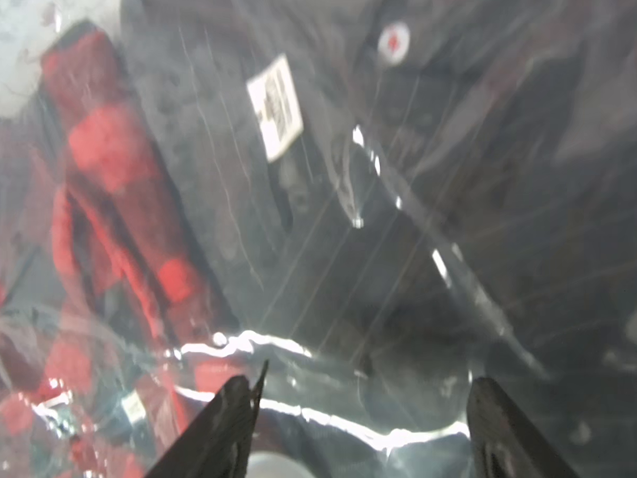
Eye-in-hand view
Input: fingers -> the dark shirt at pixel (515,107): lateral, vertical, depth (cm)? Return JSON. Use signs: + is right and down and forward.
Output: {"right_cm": 5.3, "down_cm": -5.9, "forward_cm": 6.3}
